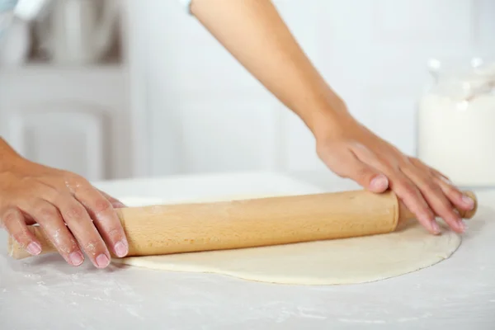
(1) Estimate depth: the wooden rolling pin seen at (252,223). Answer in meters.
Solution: 0.933 meters
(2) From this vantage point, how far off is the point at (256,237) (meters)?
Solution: 0.936 meters
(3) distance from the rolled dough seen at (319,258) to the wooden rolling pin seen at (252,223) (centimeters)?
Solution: 7.1 centimeters
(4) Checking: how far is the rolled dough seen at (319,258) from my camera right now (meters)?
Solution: 0.904 meters
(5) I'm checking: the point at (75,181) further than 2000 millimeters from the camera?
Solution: no
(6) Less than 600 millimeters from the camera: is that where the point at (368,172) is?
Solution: no
